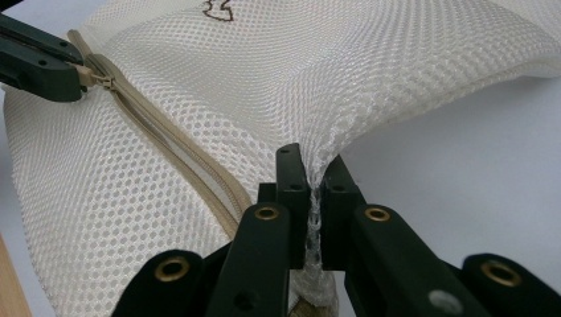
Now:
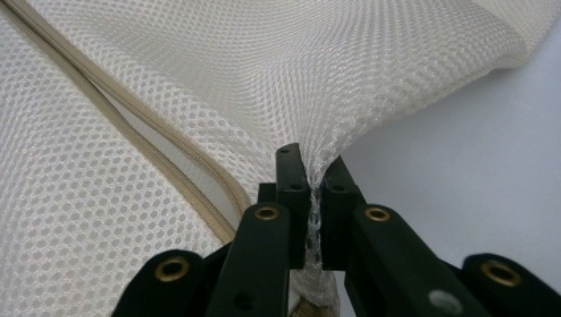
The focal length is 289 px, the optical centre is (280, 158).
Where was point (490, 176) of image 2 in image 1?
[535, 182]
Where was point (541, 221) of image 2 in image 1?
out of view
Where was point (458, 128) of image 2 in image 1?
[500, 133]
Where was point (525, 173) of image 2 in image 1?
out of view
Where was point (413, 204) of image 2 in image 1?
[453, 207]
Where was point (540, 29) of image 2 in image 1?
out of view
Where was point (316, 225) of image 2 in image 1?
on the gripper
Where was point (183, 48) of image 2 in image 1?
[228, 51]
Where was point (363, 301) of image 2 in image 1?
on the gripper
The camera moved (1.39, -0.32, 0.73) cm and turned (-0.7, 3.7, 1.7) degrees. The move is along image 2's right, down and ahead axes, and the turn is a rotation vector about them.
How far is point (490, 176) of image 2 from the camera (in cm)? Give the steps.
Same point in image 1: (535, 182)
Lens distortion: small
Corrected for the turn = (535, 182) rotated by (0.7, -3.7, -1.7) degrees = (504, 170)
Shift in x = 504 - 490 = 14 px
Pixels from centre = 504 - 280 = 224 px
Depth = (focal length * move right - pixels from centre * move ahead) / shift = (289 * 1.39 - 224 * 0.73) / 14 = (401.71 - 163.52) / 14 = 238.19 / 14 = 17.0 cm
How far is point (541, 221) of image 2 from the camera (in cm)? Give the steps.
Same point in image 1: out of view, so can't triangulate
Depth by eye ≈ 15.5 cm
